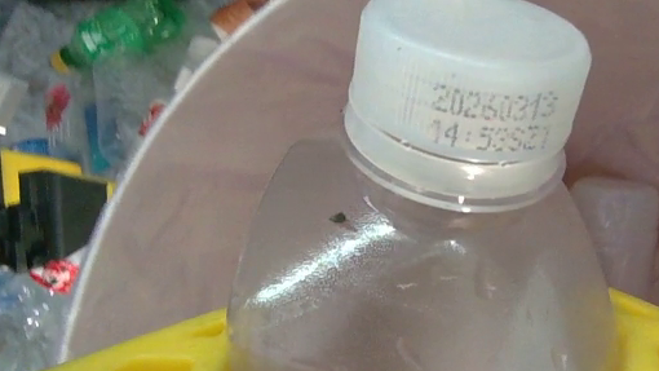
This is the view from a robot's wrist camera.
Question: If the image is covered over from the top downward, is the white-capped bottle near <420, 296> hidden before the green bottle near <131, 27>?
Answer: no

Question: Claim one: the white-capped bottle near <420, 296> sits left of the green bottle near <131, 27>. Claim two: the white-capped bottle near <420, 296> sits right of the green bottle near <131, 27>. Which claim is true, the second claim or the first claim?
Answer: the second claim

Question: To make the white-capped bottle near <420, 296> as far from the camera as the green bottle near <131, 27>, which way would the white-capped bottle near <420, 296> need to move, away from the camera or toward the camera?
Answer: away from the camera

Question: Which way, left or right in the image, would the green bottle near <131, 27> be shoved if the white-capped bottle near <420, 296> were pushed straight into it?
Answer: left

